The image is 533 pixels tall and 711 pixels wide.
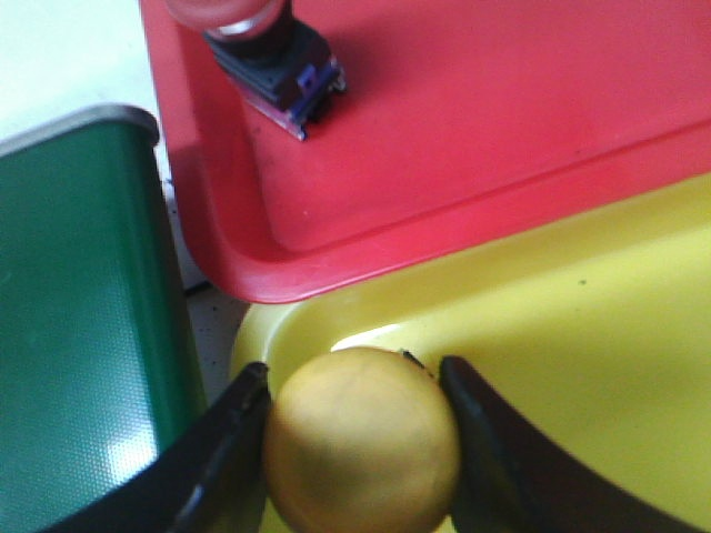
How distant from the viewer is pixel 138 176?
16.0 cm

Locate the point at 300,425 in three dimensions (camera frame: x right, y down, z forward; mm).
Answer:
(-9, 31, 97)

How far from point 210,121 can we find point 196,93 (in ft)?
0.038

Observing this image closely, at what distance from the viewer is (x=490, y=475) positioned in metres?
0.079

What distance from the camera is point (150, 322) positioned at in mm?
146

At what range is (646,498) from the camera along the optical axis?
0.562 ft

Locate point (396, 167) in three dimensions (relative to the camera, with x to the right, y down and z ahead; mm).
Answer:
(17, -33, 211)

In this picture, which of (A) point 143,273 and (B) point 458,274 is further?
(B) point 458,274

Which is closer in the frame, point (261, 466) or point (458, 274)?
point (261, 466)

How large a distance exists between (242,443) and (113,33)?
238 millimetres

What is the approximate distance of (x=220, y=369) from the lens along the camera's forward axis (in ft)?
0.681

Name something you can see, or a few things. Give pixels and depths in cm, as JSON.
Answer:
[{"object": "yellow button", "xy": [362, 443], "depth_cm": 9.5}, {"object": "red tray", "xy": [500, 122], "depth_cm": 20.7}, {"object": "green conveyor belt", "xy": [77, 334], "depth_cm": 14.6}, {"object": "yellow tray", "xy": [621, 322], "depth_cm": 18.4}, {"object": "red button", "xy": [262, 39], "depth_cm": 17.2}]

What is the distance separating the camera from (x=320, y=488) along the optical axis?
3.66 inches

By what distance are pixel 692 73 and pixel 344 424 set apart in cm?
18.5

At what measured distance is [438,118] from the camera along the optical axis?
0.213 m

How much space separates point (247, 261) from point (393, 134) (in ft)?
0.258

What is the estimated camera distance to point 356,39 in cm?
23.0

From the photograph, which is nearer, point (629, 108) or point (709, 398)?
point (709, 398)
